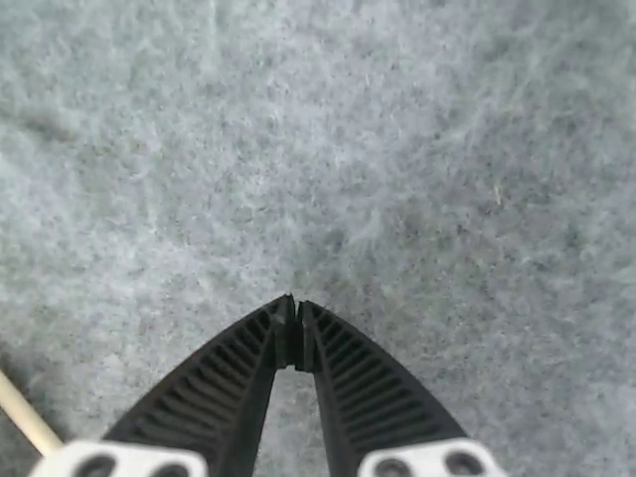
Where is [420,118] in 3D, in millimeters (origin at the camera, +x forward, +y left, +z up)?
(127, -26, 34)

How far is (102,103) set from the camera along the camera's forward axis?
0.407 feet

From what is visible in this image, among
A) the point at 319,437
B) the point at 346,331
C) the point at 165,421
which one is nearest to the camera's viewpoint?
the point at 165,421

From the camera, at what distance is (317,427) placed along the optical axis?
0.132 metres

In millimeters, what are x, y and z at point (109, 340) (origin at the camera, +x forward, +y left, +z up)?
(130, 63, -29)

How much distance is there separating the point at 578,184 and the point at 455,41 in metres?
0.054

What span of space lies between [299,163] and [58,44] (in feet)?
0.240

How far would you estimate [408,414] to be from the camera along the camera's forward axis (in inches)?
3.38

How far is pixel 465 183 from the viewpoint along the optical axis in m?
0.128

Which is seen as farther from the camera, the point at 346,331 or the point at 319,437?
the point at 319,437

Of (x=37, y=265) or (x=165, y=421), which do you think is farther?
(x=37, y=265)

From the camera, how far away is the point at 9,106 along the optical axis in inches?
4.84

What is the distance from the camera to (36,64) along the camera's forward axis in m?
0.122

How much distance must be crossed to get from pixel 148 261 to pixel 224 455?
0.226ft

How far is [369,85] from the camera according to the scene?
12.6 cm

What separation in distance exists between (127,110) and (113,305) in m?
0.055

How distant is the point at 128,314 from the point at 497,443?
4.54 inches

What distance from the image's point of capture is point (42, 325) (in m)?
0.129

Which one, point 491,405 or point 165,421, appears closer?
point 165,421

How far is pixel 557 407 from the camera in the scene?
0.135m

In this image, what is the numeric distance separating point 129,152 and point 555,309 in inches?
5.11

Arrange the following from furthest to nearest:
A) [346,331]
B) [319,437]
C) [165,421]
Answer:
1. [319,437]
2. [346,331]
3. [165,421]

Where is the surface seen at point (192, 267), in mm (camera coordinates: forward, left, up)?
(128, 39, -8)
